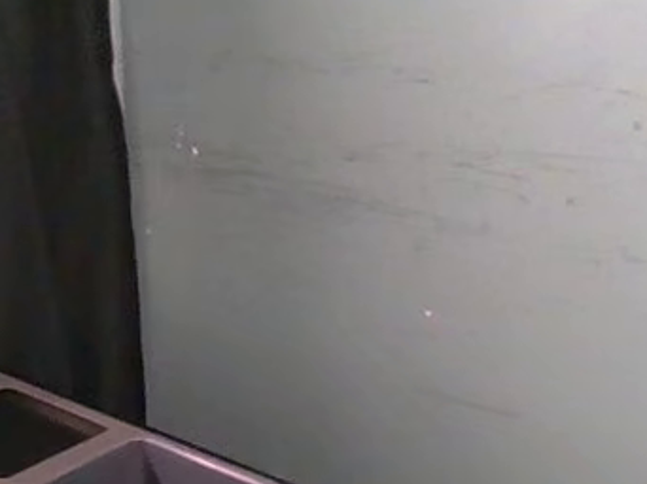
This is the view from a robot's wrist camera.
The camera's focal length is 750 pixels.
1. Please tell me the depth of pixel [137, 254] as seen from the camera.
~101.8 centimeters.
2. Give me the range from the camera to pixel [311, 288].
~86.0 centimeters.
3. How far off is pixel [540, 295] from whoever took this picture?
~70.9 centimeters.
4. Estimate the depth separation of pixel [303, 293] relative to pixel [517, 261].
~15.5 centimeters.
5. How far off is pixel [394, 273] from whoever took this picture?
~79.5 centimeters.
6. Tell me the distance from the viewpoint to pixel [517, 89].
~68.1 centimeters.
